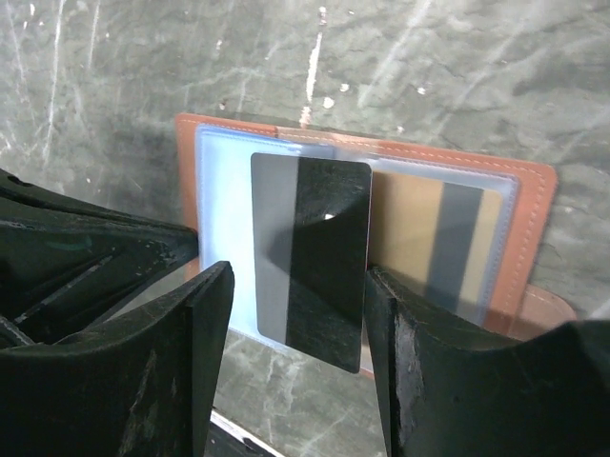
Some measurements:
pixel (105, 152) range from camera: 221mm
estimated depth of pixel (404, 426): 85mm
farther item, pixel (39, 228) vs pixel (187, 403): pixel (39, 228)
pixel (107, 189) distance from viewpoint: 230mm
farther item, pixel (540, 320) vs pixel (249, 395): pixel (249, 395)
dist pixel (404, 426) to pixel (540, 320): 75mm
